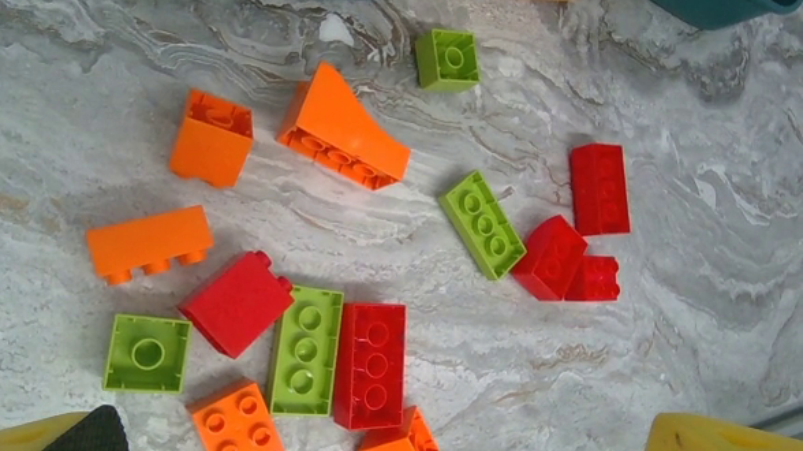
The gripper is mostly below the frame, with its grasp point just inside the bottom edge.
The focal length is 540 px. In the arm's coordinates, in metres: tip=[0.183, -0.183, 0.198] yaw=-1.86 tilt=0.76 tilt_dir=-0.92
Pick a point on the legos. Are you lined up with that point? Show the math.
Legos: at (369, 364)
Where the gripper would land if it went straight down: (188, 364)
Gap right in the picture ≈ 0.088 m
Gap up in the picture ≈ -0.001 m
Picture right, in the arm's axes = (cos(yaw), sin(yaw)) = (cos(-1.86), sin(-1.86)) = (-0.285, -0.958)
Picture up, in the arm's axes = (-sin(yaw), cos(yaw)) = (0.958, -0.285)
Move = gap right * picture right + gap up * picture up = 0.088 * (-0.285, -0.958) + (-0.001) * (0.958, -0.285) = (-0.026, -0.084) m
Target = tip + move = (0.183, -0.183) + (-0.026, -0.084) = (0.157, -0.267) m
Length of the move = sqrt((-0.026)^2 + (-0.084)^2) = 0.088 m
Lined up (within 0.02 m)? 0.088 >= 0.02, so no
